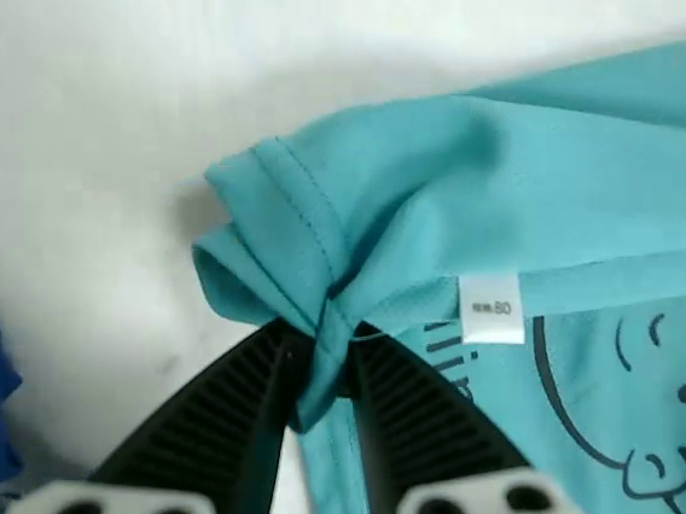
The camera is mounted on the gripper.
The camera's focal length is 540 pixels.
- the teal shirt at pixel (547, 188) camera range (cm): 13
